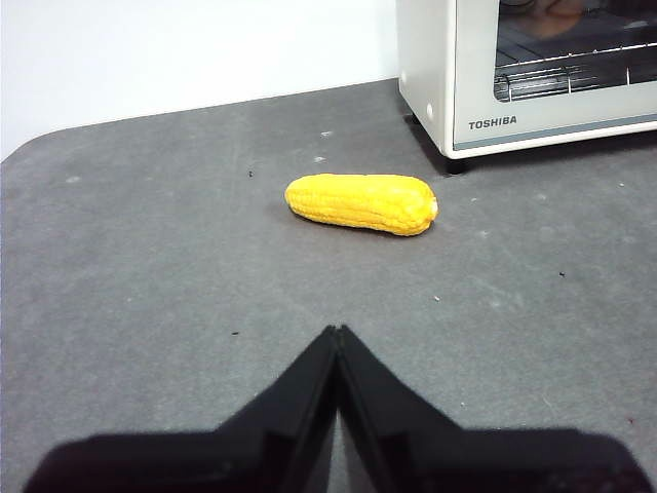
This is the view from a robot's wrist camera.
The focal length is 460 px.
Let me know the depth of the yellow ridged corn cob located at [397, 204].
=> Estimated at 0.342 m.
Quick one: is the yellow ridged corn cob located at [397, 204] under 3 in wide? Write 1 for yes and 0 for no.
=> 1
